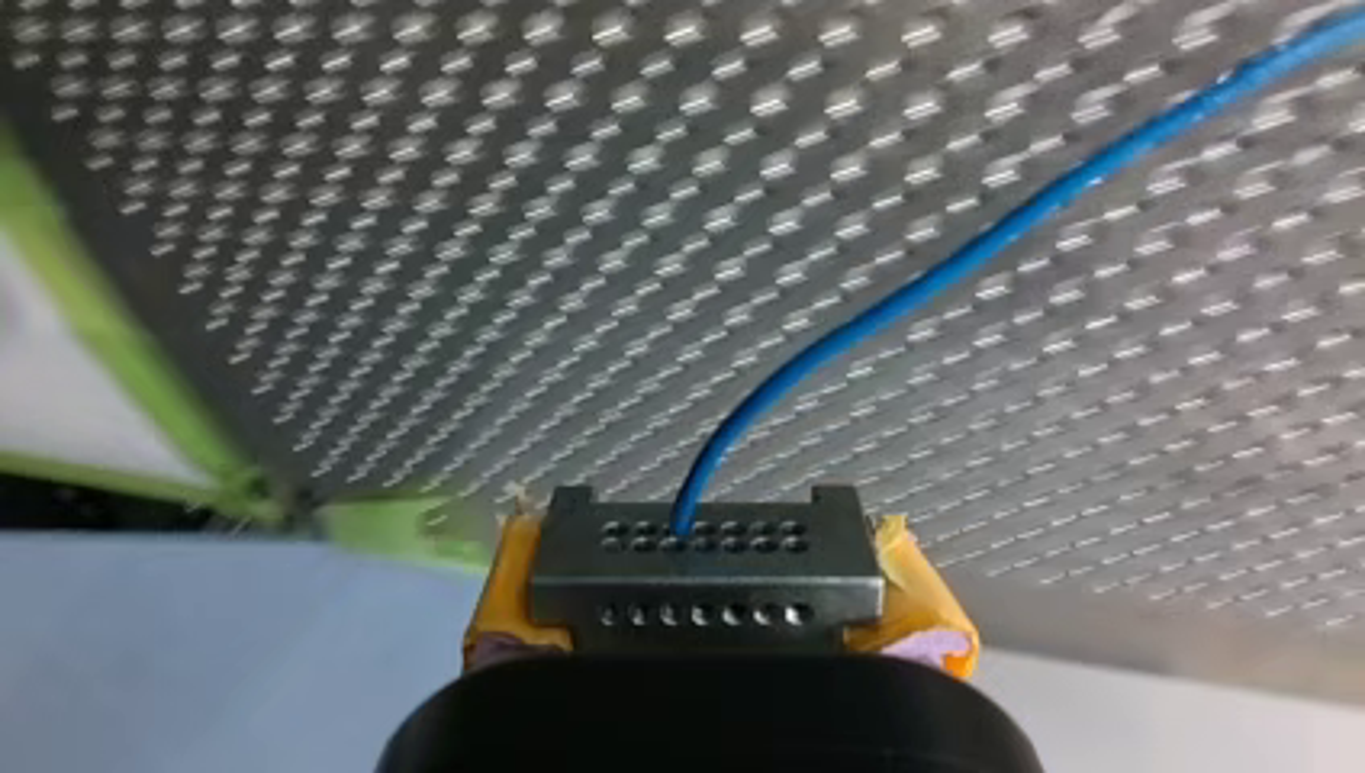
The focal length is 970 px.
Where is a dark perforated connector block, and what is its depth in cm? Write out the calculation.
Pixel: (761, 584)
Edges: (536, 568), (877, 568)
Apparent size = 877 - 536 = 341 px
Real size: about 4.0 cm
Depth = focal length * real size / apparent size = 970 * 4.0 / 341 = 11.4 cm
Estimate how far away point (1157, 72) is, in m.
0.226
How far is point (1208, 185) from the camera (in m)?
0.243
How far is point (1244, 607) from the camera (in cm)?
36.6
